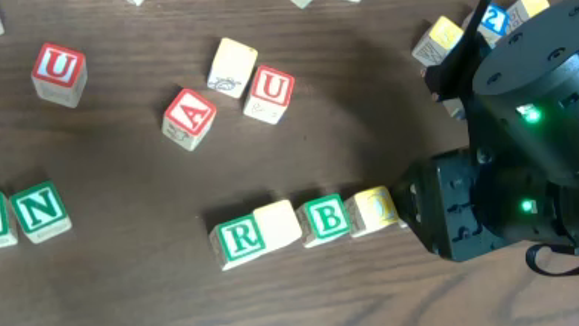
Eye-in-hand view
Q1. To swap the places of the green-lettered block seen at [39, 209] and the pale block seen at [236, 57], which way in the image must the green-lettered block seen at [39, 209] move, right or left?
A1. right

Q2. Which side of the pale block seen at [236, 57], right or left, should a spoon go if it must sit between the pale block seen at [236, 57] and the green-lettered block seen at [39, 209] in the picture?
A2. left

